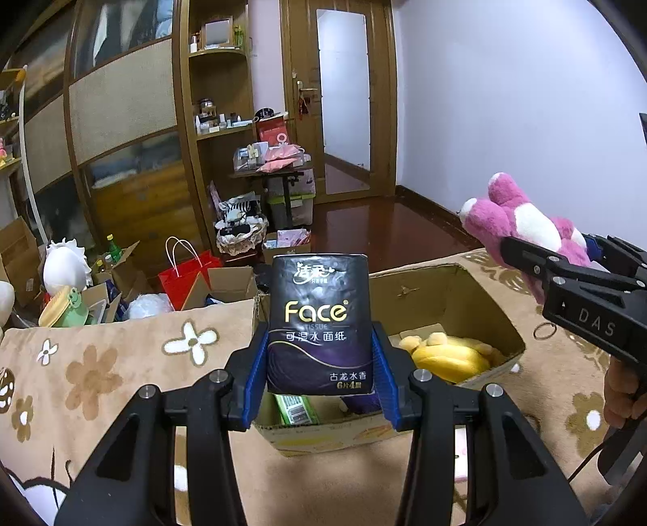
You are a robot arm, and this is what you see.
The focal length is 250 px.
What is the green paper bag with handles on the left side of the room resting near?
The paper bag with handles is red, not green, and it is near some open cardboard boxes.
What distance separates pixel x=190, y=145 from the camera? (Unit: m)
0.95m.
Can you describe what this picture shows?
A black gripper with blue pads holds a dark packet above an open cardboard box on a floral-patterned cloth, with a second gripper holding a pink and white plush toy, and cabinets, shelves and a door in the background.
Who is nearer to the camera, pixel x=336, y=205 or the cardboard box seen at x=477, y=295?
The cardboard box seen at x=477, y=295.
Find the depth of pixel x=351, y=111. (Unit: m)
1.68m.
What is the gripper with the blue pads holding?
It is holding a dark packet with "Face" printed on it.
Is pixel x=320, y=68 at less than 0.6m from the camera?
No.
